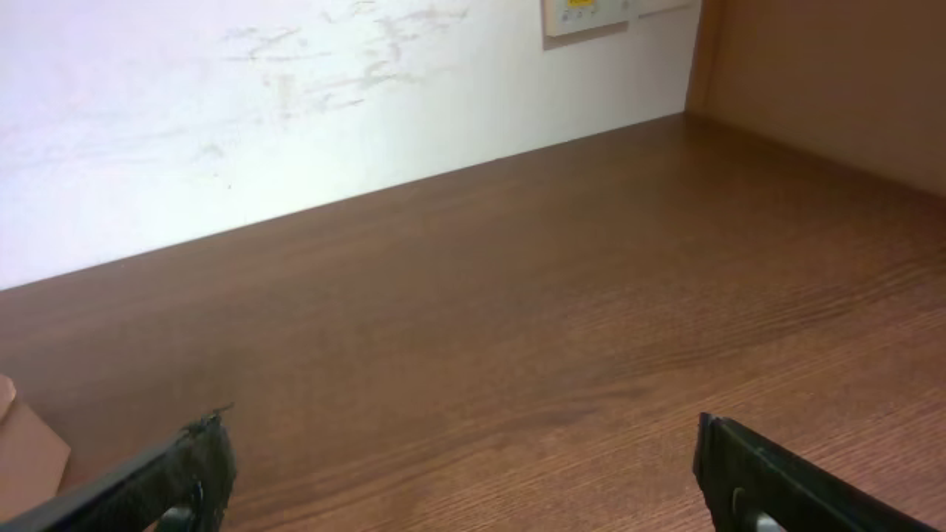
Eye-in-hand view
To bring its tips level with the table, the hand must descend 16.8 centimeters.
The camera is 24.9 centimeters above the table.
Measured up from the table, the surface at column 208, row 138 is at 11.3 centimeters.
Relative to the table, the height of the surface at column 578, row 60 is 10.7 centimeters.
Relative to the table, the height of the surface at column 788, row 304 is 0.0 centimeters.
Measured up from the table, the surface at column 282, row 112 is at 12.2 centimeters.
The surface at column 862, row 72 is 9.1 centimeters above the table.
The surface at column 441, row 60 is 14.1 centimeters above the table.
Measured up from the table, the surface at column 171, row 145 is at 11.4 centimeters.
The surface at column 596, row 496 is 0.0 centimeters above the table.
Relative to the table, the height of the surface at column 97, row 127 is 14.8 centimeters.
